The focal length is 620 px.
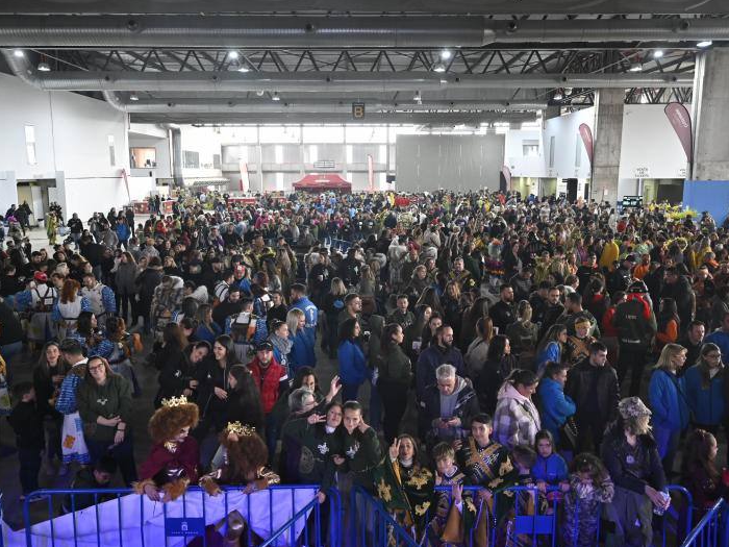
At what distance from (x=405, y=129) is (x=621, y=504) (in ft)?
189

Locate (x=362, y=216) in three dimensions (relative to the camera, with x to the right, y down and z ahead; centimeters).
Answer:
(-5, -177, 1922)

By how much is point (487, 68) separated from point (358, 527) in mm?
26069

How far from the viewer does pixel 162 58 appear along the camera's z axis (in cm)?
2672

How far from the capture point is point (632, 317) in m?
6.71

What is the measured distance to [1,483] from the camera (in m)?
5.67

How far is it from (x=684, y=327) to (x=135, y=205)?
30.0 metres

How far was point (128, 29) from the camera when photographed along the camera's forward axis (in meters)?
12.2

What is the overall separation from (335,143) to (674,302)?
177ft

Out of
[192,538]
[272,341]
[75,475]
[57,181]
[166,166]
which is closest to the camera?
[192,538]

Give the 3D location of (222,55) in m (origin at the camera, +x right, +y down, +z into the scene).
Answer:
(-5.94, -9.09, 25.91)

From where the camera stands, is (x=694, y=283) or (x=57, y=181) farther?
(x=57, y=181)

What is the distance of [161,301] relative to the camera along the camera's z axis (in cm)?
824

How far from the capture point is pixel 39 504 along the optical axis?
537 centimetres

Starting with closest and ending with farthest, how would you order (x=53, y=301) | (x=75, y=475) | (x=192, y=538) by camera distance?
(x=192, y=538), (x=75, y=475), (x=53, y=301)

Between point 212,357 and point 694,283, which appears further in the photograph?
point 694,283

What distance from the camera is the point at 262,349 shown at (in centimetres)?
548

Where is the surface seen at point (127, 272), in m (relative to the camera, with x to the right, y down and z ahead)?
(-3.99, -0.02, 10.45)

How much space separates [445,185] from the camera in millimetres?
45437

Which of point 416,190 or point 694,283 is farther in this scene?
point 416,190

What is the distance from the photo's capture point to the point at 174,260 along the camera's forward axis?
10853 mm

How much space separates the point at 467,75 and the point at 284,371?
705 inches

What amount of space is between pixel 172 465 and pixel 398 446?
1524 millimetres
